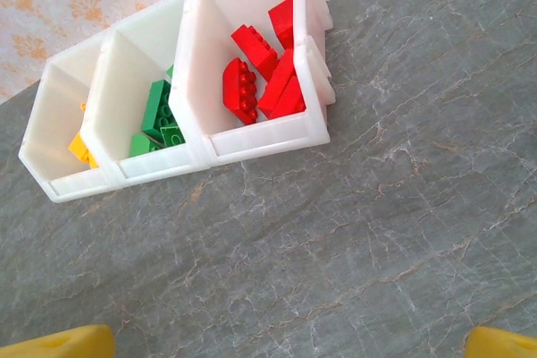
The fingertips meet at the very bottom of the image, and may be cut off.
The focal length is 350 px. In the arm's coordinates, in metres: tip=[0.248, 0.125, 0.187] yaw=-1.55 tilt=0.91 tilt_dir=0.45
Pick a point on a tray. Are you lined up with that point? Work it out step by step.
Tray: at (260, 144)
Spot straight below the gripper: (408, 340)
Offset right in the image ≈ -0.099 m
Offset up in the image ≈ 0.159 m
Image right, in the arm's axes = (cos(yaw), sin(yaw)) = (cos(-1.55), sin(-1.55)) = (0.021, -1.000)
Image up, in the arm's axes = (-sin(yaw), cos(yaw)) = (1.000, 0.021)
Move = offset right · image right + offset up · image up = -0.099 · (0.021, -1.000) + 0.159 · (1.000, 0.021) = (0.157, 0.102) m
Goal = tip + move = (0.248, 0.125) + (0.157, 0.102) = (0.405, 0.227) m
Distance to move = √(0.157² + 0.102²) = 0.187 m
Lined up (within 0.02 m)? 0.187 ≥ 0.02, so no
